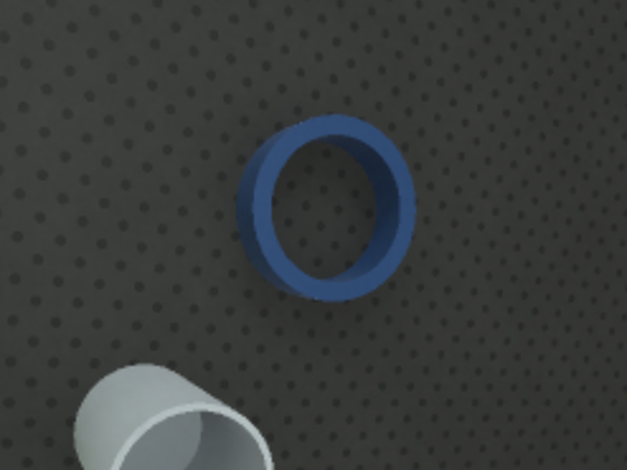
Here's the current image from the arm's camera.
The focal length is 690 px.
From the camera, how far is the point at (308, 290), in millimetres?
357 millimetres
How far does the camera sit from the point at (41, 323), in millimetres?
318 millimetres
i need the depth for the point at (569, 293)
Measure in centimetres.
47 centimetres
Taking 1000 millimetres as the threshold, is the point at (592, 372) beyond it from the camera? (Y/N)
N
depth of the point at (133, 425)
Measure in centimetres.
25 centimetres
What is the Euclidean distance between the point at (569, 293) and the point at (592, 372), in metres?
0.06 metres
